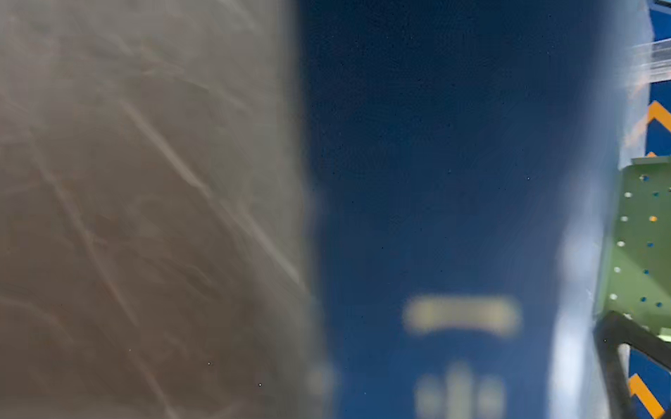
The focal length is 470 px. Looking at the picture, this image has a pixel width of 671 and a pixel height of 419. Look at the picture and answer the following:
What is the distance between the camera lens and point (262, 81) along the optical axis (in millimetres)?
174

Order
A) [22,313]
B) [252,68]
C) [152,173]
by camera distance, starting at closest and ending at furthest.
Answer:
[22,313] < [152,173] < [252,68]

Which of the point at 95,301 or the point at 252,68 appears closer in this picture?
the point at 95,301

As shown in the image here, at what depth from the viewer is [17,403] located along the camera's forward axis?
0.406 ft

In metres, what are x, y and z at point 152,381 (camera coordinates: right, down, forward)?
(-0.050, 0.046, 0.144)

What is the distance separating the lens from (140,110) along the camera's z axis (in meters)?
0.15

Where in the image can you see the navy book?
(440,147)

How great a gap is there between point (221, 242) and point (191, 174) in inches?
0.83

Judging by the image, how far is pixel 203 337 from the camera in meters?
0.15

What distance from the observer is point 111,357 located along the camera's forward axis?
13.7cm

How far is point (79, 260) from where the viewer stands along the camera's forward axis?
134mm

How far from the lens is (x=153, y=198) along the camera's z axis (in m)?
0.15

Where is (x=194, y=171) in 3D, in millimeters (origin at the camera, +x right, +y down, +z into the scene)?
(-40, -9, 156)

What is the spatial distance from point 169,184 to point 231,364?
56 mm

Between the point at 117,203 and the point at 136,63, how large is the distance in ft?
0.12

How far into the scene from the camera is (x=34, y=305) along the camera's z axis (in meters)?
0.13

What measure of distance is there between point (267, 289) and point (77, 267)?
2.20 inches

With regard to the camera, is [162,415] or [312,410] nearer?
[162,415]
